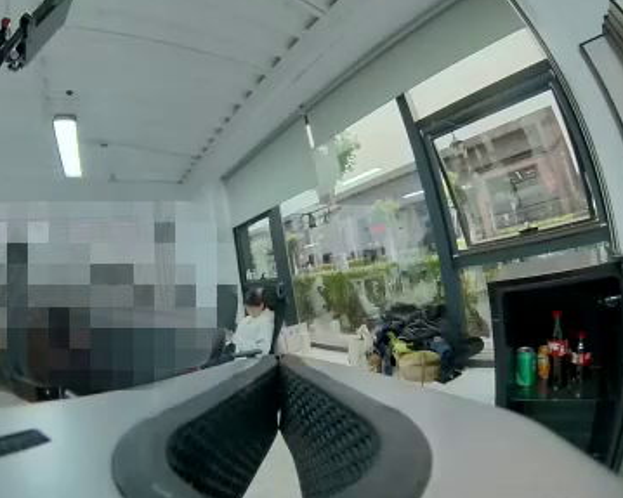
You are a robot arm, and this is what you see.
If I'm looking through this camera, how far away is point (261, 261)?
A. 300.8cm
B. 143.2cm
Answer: A
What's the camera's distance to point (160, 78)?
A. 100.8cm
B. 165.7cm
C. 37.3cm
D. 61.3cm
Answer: B
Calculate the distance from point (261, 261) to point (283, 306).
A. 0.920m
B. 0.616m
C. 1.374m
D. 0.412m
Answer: A
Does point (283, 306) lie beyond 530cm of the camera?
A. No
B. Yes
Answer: A
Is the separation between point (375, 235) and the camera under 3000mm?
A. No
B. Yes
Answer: B
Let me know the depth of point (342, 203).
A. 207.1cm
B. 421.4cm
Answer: A
